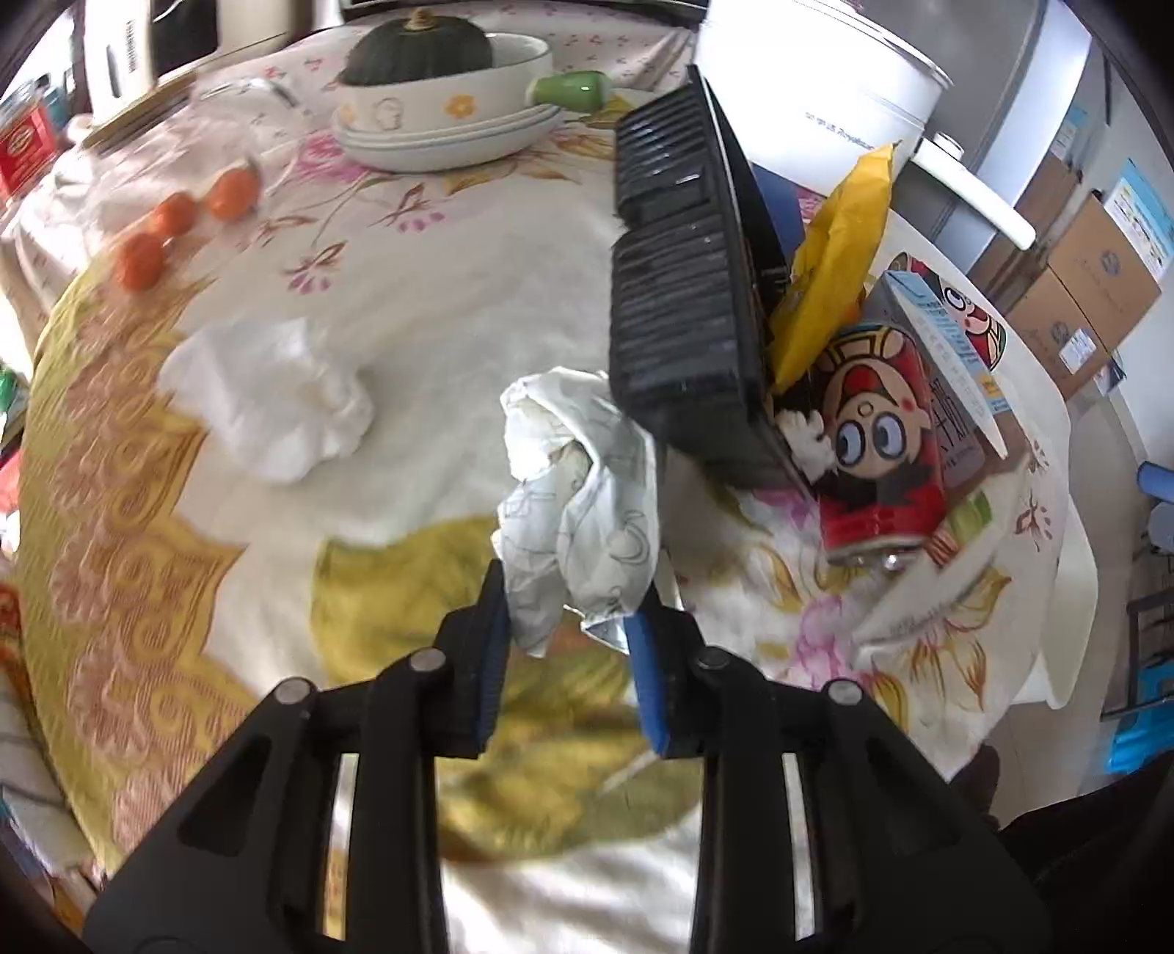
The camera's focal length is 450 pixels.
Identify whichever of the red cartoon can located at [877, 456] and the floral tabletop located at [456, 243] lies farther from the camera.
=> the floral tabletop
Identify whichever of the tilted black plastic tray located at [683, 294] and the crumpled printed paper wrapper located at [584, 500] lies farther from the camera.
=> the crumpled printed paper wrapper
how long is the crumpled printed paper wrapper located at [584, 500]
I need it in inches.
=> 2.3 in
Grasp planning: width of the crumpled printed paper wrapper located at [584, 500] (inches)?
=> 1.5 in
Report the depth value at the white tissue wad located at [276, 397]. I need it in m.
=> 0.121 m
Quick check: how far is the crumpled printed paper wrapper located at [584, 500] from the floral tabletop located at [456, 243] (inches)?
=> 6.8 in
